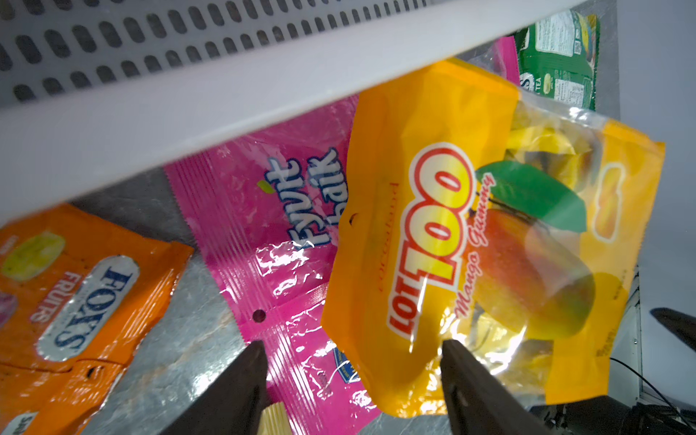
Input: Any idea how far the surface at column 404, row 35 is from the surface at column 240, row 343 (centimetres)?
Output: About 17 centimetres.
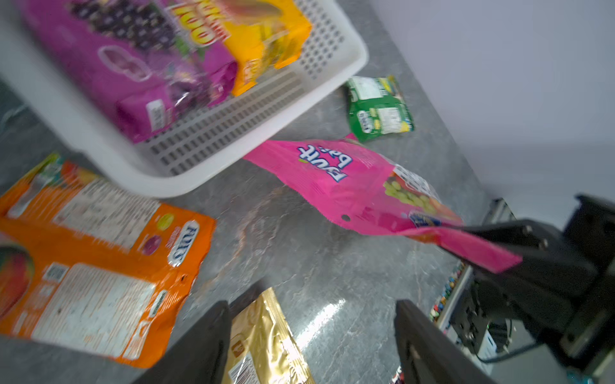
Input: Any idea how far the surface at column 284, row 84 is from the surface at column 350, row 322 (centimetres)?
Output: About 36 centimetres.
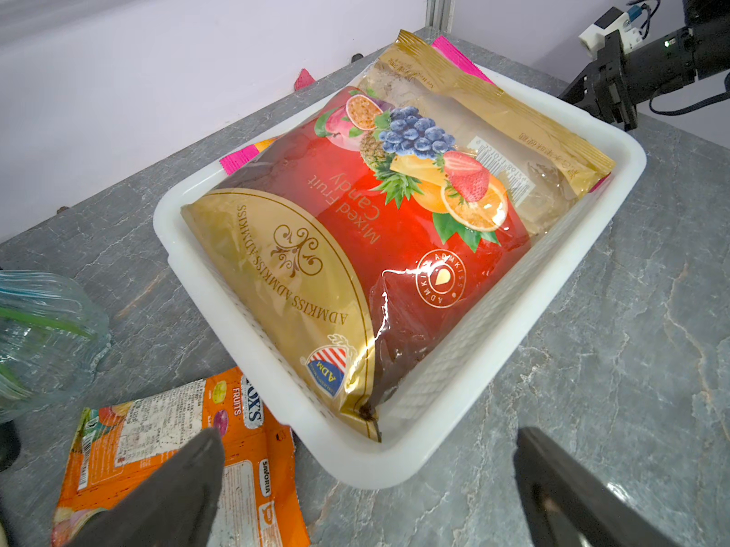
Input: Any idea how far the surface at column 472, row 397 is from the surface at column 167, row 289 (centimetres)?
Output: About 32 centimetres.
